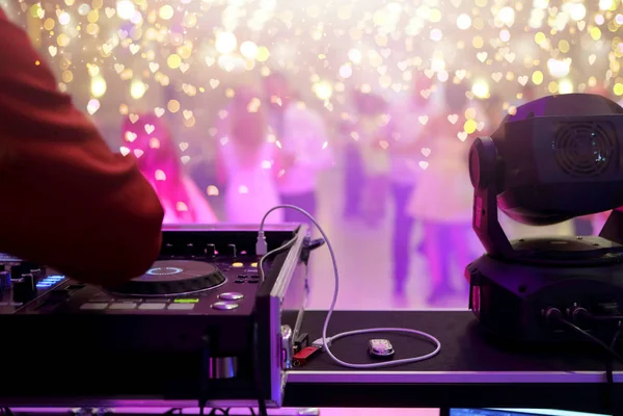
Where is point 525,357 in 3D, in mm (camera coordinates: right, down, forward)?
(405, 281, 989)

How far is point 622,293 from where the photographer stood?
985 millimetres

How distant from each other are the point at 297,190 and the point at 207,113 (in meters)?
0.35

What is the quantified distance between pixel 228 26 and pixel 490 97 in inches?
30.9

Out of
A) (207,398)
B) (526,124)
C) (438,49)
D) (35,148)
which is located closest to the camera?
(35,148)

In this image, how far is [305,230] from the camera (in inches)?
51.2

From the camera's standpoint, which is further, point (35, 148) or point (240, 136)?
point (240, 136)

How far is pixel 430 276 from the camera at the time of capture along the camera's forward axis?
5.16 ft

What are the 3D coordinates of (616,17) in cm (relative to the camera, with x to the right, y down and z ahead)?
(87, -54, 150)

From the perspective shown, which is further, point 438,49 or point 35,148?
point 438,49

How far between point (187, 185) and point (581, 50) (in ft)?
3.97

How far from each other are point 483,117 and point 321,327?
79 cm

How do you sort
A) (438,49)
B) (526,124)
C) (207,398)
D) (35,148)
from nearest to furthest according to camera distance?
1. (35,148)
2. (207,398)
3. (526,124)
4. (438,49)

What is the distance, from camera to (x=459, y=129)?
5.00 feet

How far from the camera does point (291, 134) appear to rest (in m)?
1.54

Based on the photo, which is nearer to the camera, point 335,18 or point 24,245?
point 24,245

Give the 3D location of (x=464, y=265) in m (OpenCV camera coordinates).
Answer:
(0.46, 0.17, 1.57)

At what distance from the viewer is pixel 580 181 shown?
0.99 meters

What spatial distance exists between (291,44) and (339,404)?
1013mm

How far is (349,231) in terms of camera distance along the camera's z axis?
1569mm

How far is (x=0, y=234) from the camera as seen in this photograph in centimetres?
63

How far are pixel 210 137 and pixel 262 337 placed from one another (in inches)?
37.3

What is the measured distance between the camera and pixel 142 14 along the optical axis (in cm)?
154
